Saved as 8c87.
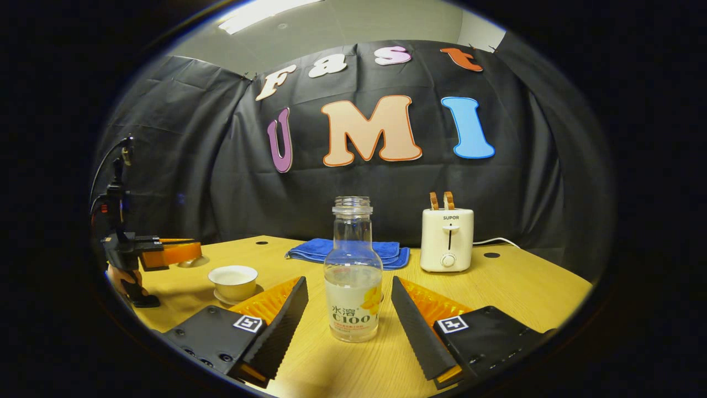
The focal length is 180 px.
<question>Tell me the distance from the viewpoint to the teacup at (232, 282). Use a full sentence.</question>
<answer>From where the picture was taken, the teacup at (232, 282) is about 20.7 centimetres away.</answer>
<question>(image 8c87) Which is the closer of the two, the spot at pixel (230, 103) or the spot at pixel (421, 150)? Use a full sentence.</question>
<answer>Measured from the camera, the closer of the spot at pixel (230, 103) and the spot at pixel (421, 150) is the spot at pixel (421, 150).</answer>
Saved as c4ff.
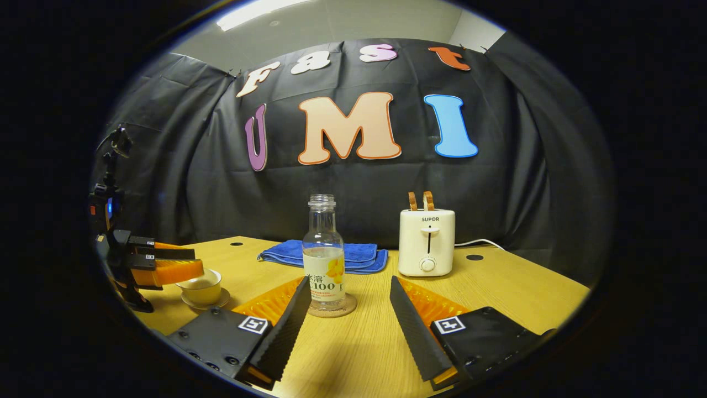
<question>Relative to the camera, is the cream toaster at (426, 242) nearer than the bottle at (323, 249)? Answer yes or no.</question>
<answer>no</answer>
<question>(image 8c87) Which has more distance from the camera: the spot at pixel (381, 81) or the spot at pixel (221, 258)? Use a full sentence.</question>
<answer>Of the spot at pixel (221, 258) and the spot at pixel (381, 81), the one farther from the camera is the spot at pixel (381, 81).</answer>
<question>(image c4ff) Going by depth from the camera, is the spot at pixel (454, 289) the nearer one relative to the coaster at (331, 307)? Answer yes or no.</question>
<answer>no</answer>
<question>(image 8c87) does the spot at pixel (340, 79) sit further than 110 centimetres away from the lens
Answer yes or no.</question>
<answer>no</answer>
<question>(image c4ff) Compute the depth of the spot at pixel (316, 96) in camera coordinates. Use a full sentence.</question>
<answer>Seen from the camera, the spot at pixel (316, 96) lies at a depth of 61.5 centimetres.</answer>
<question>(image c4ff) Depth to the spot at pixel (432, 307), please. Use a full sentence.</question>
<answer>The distance between the lens and the spot at pixel (432, 307) is 9.0 centimetres.</answer>
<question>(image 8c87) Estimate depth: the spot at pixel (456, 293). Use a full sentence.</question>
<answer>The estimated depth of the spot at pixel (456, 293) from the camera is 24.6 centimetres.</answer>
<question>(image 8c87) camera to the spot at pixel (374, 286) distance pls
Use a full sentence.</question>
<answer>In camera coordinates, the spot at pixel (374, 286) has a depth of 14.8 centimetres.</answer>
